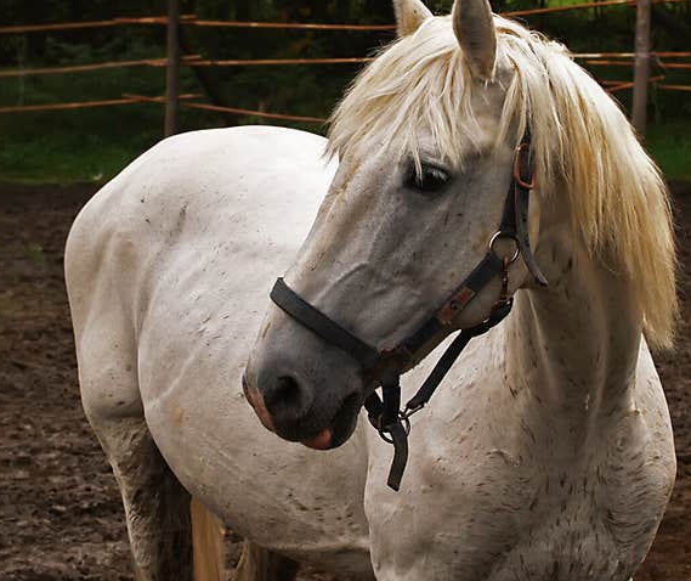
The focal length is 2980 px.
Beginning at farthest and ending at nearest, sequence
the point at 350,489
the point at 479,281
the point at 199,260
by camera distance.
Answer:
the point at 199,260 → the point at 350,489 → the point at 479,281

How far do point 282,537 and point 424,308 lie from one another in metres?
1.48

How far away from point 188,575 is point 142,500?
0.68 feet

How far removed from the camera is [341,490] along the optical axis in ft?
17.0

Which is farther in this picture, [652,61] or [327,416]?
[652,61]

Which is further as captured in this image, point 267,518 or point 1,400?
point 1,400

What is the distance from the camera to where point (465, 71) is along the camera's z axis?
407cm

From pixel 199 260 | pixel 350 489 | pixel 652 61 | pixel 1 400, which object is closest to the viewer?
pixel 350 489

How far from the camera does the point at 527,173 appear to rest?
4.05 metres

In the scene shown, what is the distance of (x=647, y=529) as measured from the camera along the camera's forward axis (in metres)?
4.83

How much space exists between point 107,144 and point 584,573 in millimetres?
20969

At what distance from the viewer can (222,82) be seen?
26.4 m

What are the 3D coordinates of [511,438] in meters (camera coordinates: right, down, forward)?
(0.25, 0.23, 4.56)

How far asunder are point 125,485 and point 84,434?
4626mm

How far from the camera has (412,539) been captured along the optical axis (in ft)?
15.3

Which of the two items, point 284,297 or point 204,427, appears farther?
point 204,427

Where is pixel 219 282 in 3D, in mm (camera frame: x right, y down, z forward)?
(-250, -16, 5889)

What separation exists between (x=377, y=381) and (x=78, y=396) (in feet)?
26.1

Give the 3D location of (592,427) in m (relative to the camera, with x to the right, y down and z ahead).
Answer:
(0.38, 0.21, 4.58)

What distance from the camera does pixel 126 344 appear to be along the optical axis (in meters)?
6.57

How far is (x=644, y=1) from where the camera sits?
2048cm

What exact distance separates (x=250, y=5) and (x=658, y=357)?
644 inches

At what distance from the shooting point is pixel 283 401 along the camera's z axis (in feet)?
13.4
